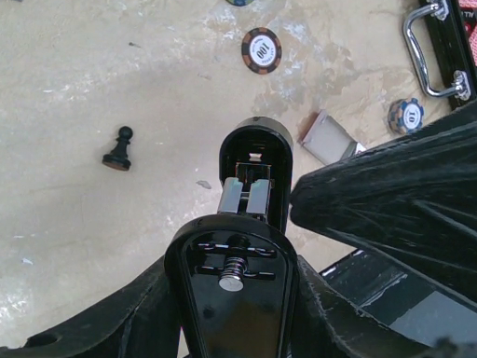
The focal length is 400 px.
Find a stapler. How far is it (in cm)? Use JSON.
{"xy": [234, 323], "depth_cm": 12.8}
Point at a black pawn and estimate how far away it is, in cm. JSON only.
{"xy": [120, 150], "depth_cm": 30.0}
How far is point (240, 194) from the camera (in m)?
0.131
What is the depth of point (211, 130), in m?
0.345
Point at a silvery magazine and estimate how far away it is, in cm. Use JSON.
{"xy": [257, 198], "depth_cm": 12.8}
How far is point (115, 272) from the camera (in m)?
0.322
